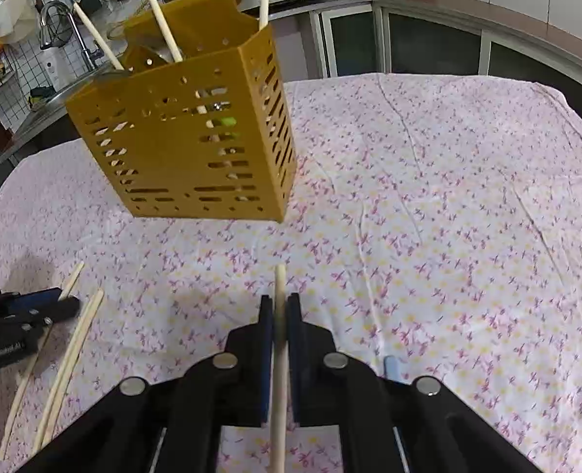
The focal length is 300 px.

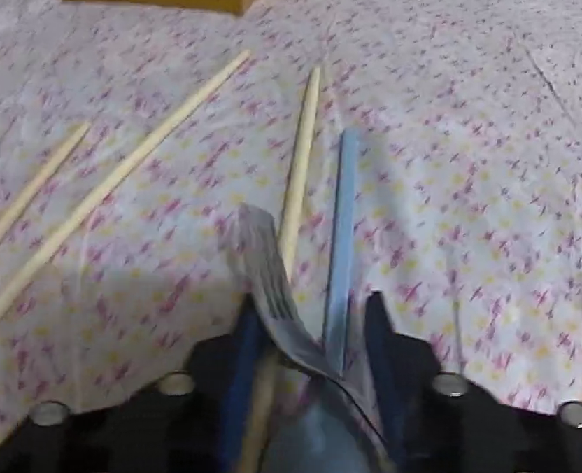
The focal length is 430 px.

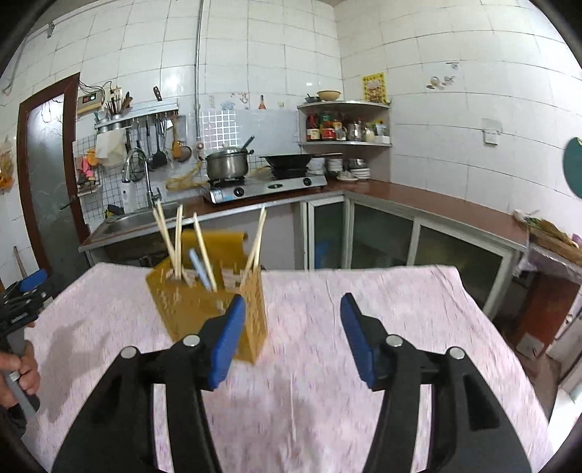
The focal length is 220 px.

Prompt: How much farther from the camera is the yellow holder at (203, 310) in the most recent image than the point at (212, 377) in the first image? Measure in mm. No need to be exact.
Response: 178

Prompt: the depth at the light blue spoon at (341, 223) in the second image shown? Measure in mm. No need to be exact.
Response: 159

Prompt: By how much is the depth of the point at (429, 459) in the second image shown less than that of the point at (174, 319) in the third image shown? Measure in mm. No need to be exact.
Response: 209

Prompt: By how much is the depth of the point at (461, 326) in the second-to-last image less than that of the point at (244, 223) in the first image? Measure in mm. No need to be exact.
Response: 94

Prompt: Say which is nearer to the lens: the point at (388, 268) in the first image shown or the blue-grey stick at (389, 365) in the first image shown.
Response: blue-grey stick at (389, 365) in the first image shown

